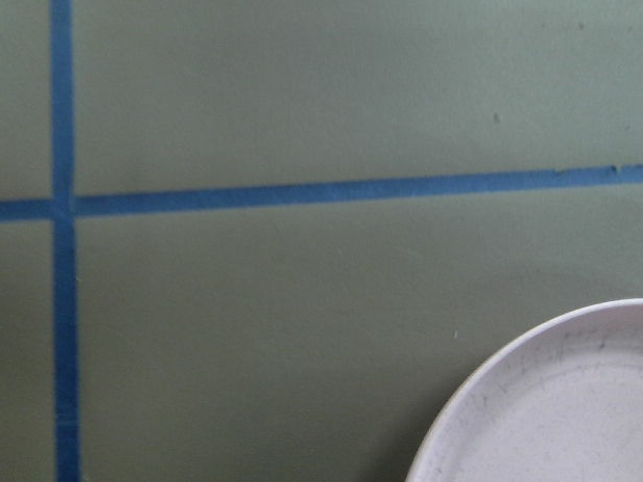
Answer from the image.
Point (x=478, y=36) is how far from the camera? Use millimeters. 246 mm
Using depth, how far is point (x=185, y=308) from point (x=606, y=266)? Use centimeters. 20.4 cm
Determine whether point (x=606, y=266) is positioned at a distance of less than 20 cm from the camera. No
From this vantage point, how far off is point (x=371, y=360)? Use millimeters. 222 mm
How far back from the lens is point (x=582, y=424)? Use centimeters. 22.2 cm
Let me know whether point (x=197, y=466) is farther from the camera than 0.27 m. No
